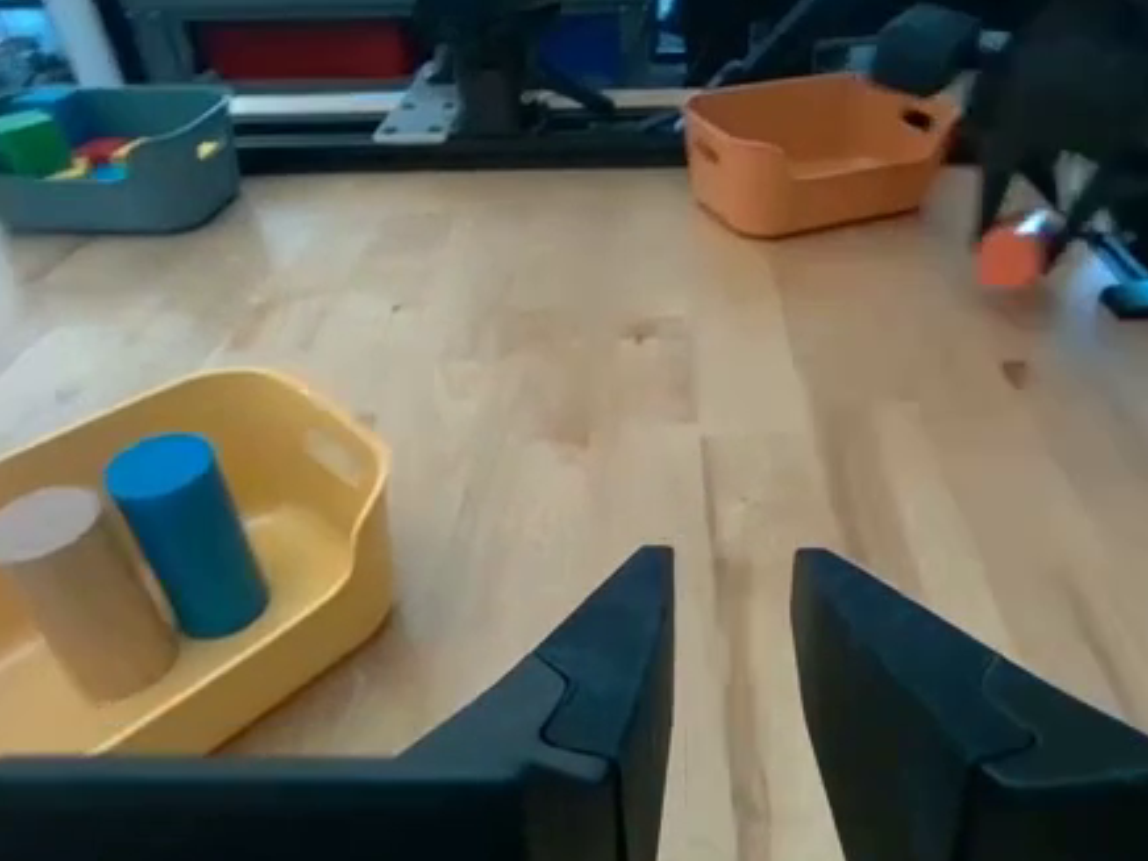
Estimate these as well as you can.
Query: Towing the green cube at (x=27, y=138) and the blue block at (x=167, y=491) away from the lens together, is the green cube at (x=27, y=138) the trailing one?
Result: No.
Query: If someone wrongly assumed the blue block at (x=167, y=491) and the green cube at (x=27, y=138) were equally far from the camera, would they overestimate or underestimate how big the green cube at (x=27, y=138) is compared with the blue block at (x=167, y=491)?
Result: Underestimate.
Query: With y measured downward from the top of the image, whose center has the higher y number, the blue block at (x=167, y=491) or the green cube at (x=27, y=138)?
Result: The blue block.
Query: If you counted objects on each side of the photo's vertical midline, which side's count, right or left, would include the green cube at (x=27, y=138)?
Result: Left.
